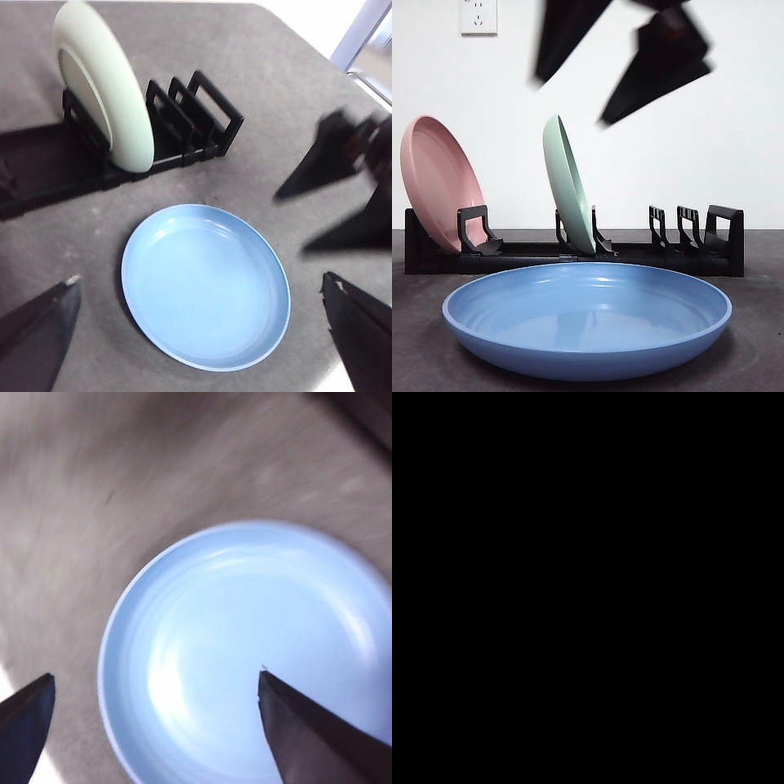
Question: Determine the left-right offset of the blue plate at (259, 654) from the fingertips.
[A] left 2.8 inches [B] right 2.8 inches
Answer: [B]

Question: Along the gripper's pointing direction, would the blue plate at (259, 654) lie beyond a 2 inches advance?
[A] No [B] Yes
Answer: [B]

